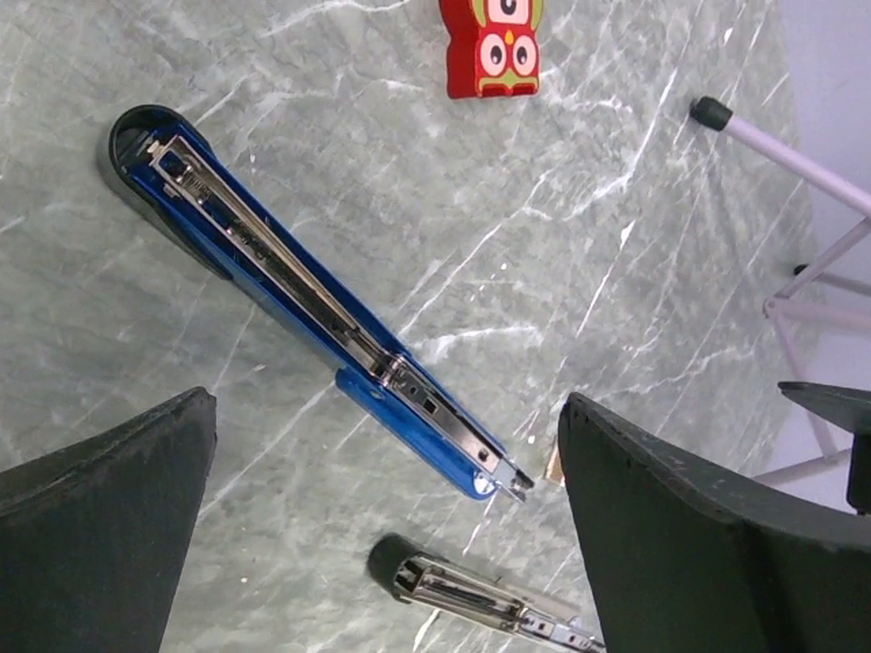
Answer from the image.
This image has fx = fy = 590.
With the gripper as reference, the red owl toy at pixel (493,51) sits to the right.
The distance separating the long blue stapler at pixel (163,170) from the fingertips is 9.9 centimetres.
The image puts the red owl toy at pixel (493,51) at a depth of 27.0 centimetres.
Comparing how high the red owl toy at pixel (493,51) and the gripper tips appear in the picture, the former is higher.
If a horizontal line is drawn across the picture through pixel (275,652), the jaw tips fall above it.
